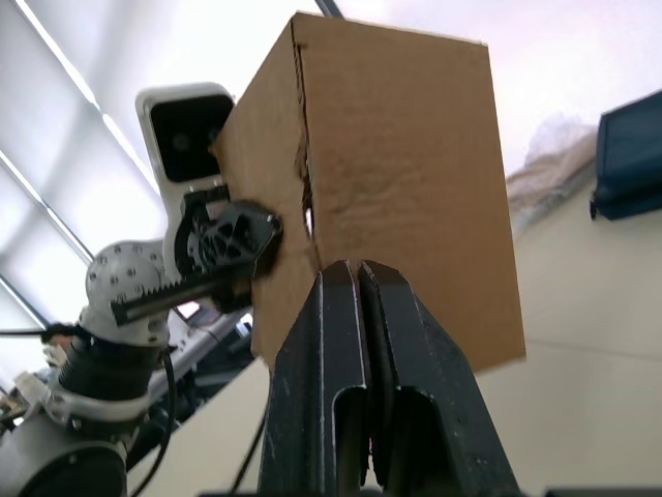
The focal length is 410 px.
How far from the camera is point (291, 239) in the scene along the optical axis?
0.392ft

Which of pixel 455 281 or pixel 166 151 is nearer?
pixel 455 281

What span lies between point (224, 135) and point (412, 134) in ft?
0.34

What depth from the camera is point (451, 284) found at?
121 millimetres

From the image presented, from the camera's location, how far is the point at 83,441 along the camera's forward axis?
253 mm

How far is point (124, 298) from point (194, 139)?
0.12 m

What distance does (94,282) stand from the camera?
10.15 inches

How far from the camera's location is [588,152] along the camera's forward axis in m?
0.51

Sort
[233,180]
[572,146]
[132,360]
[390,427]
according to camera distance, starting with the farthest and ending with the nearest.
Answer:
[572,146] → [132,360] → [233,180] → [390,427]

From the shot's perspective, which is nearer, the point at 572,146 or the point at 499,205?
the point at 499,205

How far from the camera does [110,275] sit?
261 millimetres

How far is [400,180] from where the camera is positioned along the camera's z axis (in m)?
0.11

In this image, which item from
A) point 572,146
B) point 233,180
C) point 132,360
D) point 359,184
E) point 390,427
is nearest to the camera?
point 390,427

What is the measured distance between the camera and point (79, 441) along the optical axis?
251 mm

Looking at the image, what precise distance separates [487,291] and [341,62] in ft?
0.26

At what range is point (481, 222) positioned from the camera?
0.413ft

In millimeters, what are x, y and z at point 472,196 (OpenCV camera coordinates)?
(44, -16, 125)

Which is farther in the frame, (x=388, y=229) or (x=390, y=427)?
(x=388, y=229)

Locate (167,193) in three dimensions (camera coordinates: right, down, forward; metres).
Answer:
(-0.082, -0.027, 0.202)

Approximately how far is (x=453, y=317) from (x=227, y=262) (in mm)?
94

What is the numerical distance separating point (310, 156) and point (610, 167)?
43.2cm

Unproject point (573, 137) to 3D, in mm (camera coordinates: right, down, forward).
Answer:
(340, -155, 558)

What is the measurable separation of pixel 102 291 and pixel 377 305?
238 mm
